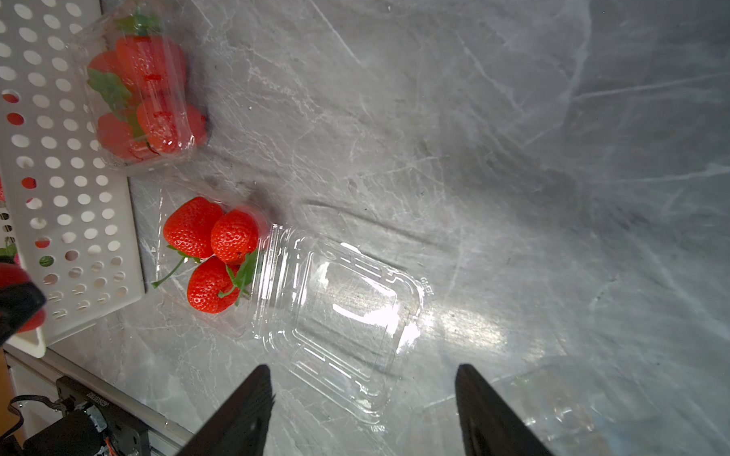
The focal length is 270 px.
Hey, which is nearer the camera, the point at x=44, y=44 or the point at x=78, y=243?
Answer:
The point at x=44, y=44
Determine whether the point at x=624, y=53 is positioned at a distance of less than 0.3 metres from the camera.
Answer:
Yep
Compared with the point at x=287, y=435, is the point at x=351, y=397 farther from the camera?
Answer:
Nope
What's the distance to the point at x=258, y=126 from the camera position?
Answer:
0.202 metres
